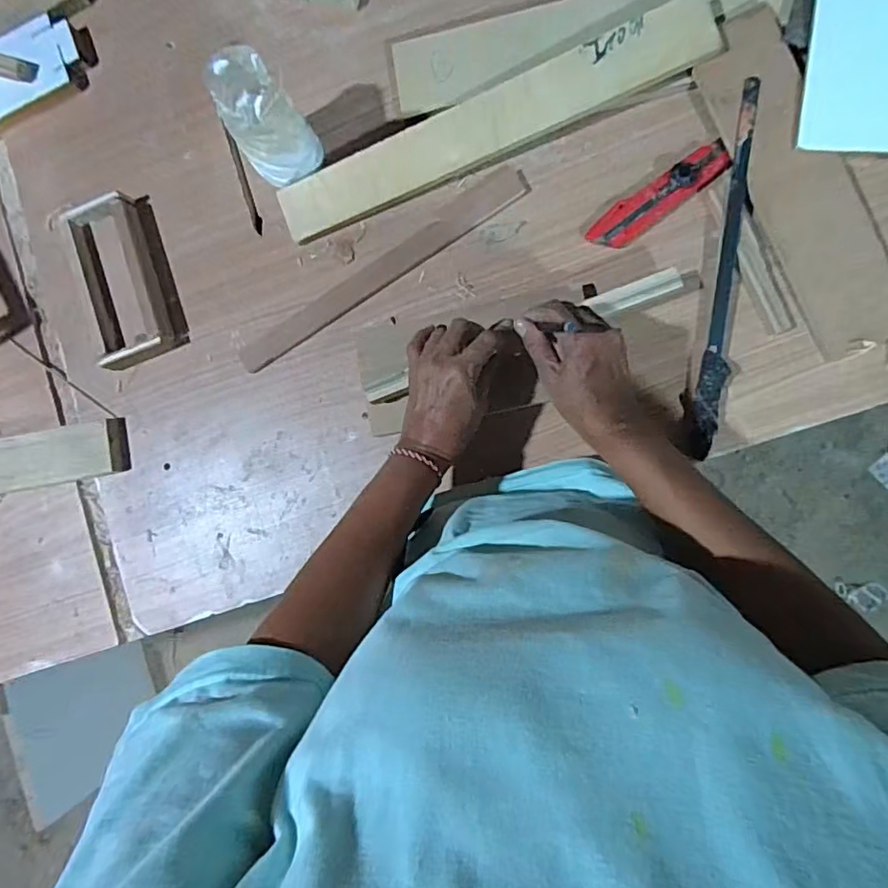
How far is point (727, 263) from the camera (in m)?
0.46
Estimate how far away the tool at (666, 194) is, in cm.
49.1
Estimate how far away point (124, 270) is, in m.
0.53
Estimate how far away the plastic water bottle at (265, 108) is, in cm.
49.6
